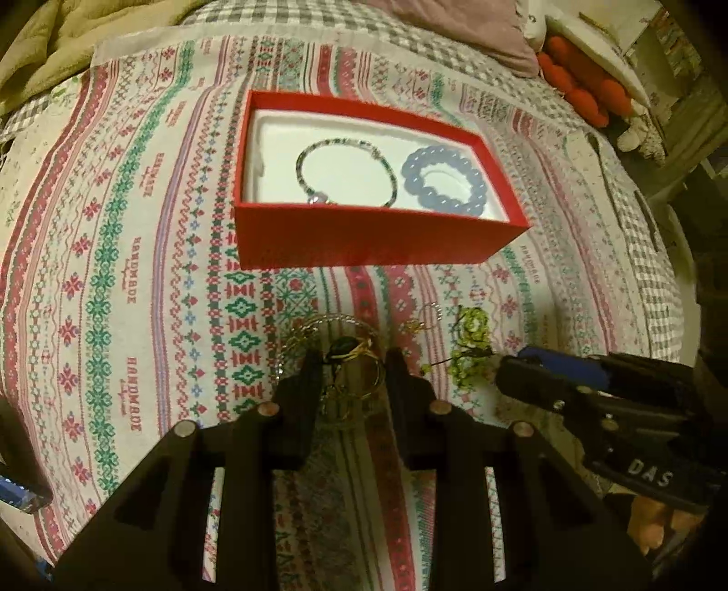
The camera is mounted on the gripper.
pixel (576, 251) distance from viewpoint:
26.6cm.
deeper object, pixel (538, 272) vs pixel (367, 393):
Pixel (538, 272).
d_depth(pixel (322, 123), pixel (190, 333)):
2.8cm.
depth to pixel (251, 244):
12.5cm.
pixel (446, 61) depth from viewpoint:
30.3cm.
pixel (576, 251) to pixel (538, 272) dist:
11.7cm.
pixel (446, 61) to pixel (322, 123) straight line:
32.3cm.
